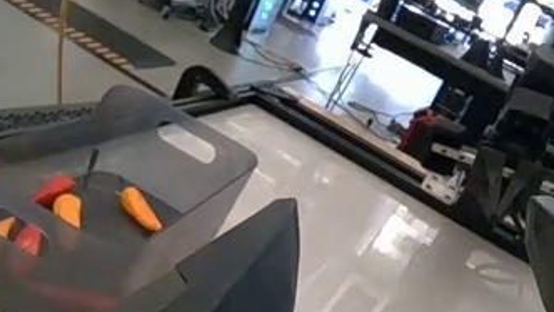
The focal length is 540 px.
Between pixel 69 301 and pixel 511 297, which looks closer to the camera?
pixel 69 301

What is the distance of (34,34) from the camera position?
3218 mm

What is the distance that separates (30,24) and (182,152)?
10.624 feet

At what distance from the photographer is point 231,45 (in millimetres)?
4476

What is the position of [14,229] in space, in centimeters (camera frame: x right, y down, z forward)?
(-13.7, 3.8, 31.1)

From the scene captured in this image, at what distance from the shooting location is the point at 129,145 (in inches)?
19.34

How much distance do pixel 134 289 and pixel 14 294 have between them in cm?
6.1

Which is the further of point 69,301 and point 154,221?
point 154,221

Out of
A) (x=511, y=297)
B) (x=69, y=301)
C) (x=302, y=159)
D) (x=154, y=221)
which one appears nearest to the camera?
(x=69, y=301)

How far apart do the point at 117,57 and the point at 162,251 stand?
3280mm

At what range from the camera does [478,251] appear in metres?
0.664

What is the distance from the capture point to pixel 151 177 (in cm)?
49.2

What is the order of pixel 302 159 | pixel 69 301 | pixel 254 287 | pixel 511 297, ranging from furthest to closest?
pixel 302 159 > pixel 511 297 > pixel 69 301 > pixel 254 287

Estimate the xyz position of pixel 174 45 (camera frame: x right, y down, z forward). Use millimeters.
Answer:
(-733, -810, 4081)

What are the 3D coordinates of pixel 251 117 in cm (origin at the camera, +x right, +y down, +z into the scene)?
(-3.3, -5.4, 77.2)

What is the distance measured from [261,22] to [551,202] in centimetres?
488.5

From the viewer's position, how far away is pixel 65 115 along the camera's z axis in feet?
1.569

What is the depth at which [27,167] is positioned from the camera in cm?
44.6

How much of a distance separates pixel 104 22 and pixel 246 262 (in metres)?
4.105

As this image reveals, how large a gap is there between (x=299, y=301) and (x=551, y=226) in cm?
37.1

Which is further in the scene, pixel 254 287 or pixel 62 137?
pixel 62 137

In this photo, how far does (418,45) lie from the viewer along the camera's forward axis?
1.348 metres

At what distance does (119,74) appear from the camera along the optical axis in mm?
3231
